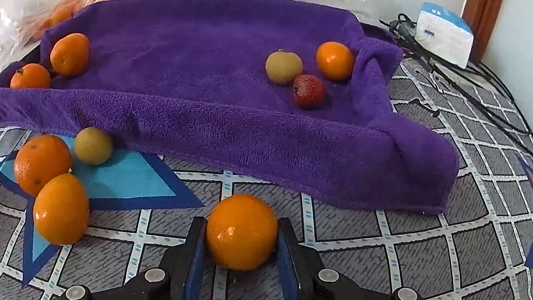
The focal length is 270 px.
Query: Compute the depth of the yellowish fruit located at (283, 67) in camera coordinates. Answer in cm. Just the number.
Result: 18.2
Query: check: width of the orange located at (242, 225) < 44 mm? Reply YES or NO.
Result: YES
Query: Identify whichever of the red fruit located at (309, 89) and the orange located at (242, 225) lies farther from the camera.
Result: red fruit
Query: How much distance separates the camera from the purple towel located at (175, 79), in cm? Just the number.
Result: 19.9
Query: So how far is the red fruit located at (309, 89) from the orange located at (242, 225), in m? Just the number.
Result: 0.108
